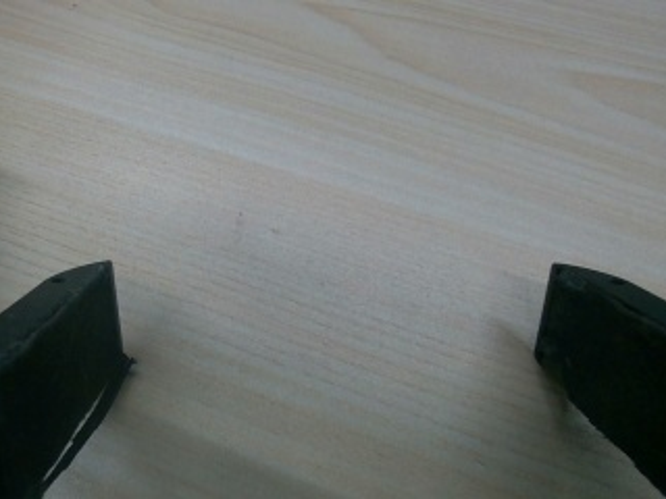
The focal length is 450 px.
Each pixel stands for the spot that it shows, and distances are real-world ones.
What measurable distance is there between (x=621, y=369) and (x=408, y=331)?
4.0 centimetres

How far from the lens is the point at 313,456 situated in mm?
89

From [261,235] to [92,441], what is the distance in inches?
2.26

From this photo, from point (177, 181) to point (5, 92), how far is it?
0.065 metres

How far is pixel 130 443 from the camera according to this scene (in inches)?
3.39

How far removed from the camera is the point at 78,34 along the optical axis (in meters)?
0.140

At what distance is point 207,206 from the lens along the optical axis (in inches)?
4.46

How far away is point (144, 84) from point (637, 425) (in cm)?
14.1

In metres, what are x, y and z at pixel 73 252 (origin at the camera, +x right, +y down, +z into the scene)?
(-0.063, 0.001, 0.104)

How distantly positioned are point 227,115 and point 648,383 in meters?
0.112

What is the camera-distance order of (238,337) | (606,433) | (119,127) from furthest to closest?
(119,127) > (238,337) > (606,433)

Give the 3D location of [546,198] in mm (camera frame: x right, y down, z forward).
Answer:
(55, -13, 124)

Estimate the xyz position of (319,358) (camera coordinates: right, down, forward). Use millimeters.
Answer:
(-3, 24, 98)

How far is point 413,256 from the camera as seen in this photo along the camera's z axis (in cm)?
11.2

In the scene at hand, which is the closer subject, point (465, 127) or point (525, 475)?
point (525, 475)

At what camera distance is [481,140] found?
5.18 inches

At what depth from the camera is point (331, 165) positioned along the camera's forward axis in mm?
123

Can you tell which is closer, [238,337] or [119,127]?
[238,337]

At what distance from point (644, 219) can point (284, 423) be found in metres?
0.104

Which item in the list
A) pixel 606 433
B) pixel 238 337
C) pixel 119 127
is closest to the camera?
pixel 606 433

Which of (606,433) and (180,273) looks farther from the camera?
(180,273)

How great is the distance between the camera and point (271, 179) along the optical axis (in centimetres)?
11.9

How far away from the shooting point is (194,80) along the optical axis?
0.442 ft
